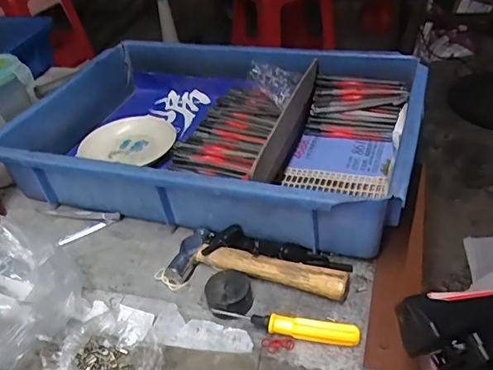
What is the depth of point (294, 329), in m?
0.369
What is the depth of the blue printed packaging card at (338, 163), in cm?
53.8
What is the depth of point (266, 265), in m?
0.413
